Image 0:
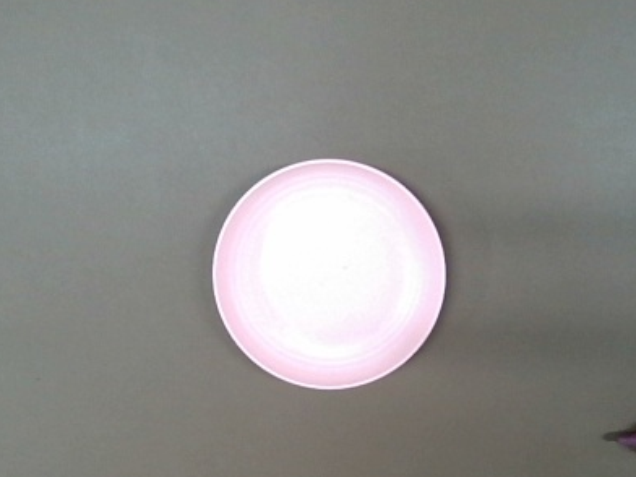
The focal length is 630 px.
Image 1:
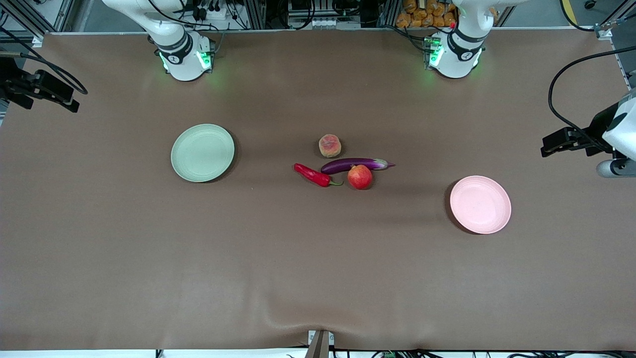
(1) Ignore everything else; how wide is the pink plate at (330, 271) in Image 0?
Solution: 20.6 centimetres
